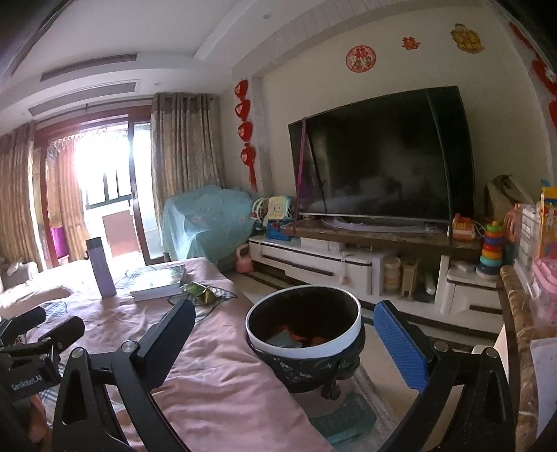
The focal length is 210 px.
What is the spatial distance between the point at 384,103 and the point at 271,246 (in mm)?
1281

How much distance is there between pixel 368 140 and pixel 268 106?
124.1 centimetres

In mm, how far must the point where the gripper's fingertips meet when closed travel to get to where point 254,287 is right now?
1566

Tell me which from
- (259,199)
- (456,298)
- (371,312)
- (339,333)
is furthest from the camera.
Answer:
(259,199)

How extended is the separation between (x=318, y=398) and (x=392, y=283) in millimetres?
847

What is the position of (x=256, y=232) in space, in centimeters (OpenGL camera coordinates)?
(-24.6, 6.3, -197.3)

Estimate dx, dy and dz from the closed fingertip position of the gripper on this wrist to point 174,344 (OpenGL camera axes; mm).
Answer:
(-51, -12, 48)

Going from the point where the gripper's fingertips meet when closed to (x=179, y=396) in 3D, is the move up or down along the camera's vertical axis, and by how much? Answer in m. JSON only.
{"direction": "down", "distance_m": 0.174}

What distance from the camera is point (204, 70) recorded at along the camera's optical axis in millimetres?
1799

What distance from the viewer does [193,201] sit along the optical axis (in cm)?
209.1

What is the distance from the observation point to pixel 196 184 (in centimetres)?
254.8

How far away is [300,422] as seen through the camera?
0.591 feet

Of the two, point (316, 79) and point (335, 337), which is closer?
point (335, 337)

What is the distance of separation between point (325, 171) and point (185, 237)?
1.314 metres

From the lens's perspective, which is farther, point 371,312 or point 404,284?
point 371,312

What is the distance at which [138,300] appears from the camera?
48.2cm

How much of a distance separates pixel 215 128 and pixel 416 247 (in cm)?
278.2

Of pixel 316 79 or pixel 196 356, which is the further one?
pixel 316 79

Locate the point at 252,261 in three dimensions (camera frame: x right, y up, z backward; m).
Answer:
(-0.278, -0.207, -1.937)

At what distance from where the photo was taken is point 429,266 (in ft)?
3.400

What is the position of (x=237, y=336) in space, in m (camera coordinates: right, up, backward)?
(-0.076, -0.163, -0.329)

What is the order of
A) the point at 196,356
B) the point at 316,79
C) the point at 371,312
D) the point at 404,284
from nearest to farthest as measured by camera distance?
1. the point at 196,356
2. the point at 404,284
3. the point at 371,312
4. the point at 316,79

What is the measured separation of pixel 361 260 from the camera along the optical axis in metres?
1.093

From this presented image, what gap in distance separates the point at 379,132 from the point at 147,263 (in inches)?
109.71

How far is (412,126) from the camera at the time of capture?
2.836 ft

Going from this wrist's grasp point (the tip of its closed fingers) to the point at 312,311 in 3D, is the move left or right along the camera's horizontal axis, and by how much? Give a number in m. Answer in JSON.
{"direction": "right", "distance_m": 0.063}

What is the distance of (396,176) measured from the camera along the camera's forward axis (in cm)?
102.9
